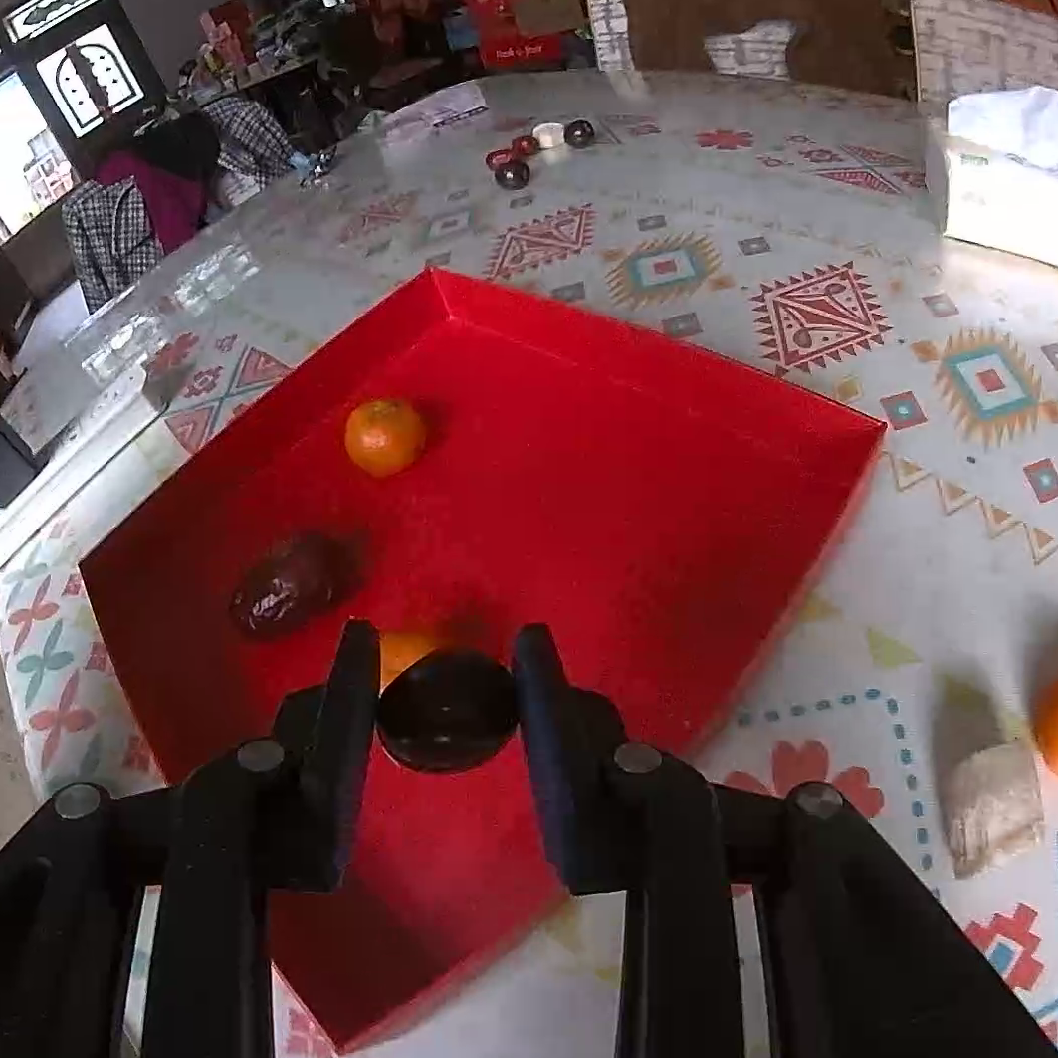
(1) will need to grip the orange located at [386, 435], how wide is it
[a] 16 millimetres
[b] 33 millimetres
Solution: b
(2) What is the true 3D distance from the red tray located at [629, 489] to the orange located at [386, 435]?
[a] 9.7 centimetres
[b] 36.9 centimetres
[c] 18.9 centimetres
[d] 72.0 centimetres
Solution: a
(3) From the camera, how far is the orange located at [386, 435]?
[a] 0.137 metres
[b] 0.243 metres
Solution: b
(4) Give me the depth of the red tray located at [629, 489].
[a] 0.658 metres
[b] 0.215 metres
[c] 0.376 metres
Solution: b
